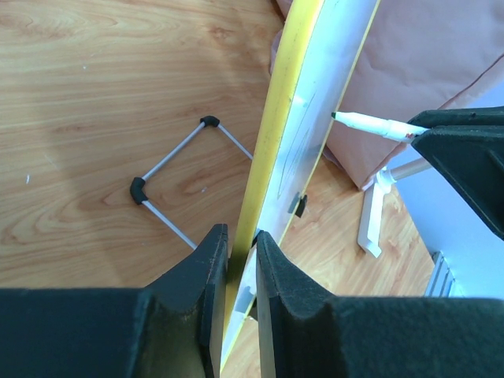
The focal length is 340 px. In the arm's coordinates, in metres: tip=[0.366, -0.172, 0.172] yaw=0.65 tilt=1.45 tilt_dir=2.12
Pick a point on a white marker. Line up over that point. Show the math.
White marker: pixel (395, 130)
Where the gripper would land: (106, 298)
Error right in the picture: about 0.060 m
Error up in the picture: about 0.061 m
Picture right, in the arm's axes = (cos(yaw), sin(yaw)) = (cos(0.65), sin(0.65)) = (0.796, 0.605)
Picture up, in the arm's axes = (-sin(yaw), cos(yaw)) = (-0.605, 0.796)
Move = error right * picture right + error up * picture up = 0.060 * (0.796, 0.605) + 0.061 * (-0.605, 0.796) = (0.011, 0.085) m
Target = tip + move = (0.366, -0.172) + (0.011, 0.085) = (0.377, -0.087) m
Length of the move = sqrt(0.011^2 + 0.085^2) = 0.086 m
Already lined up (within 0.02 m)? 0.086 >= 0.02, so no
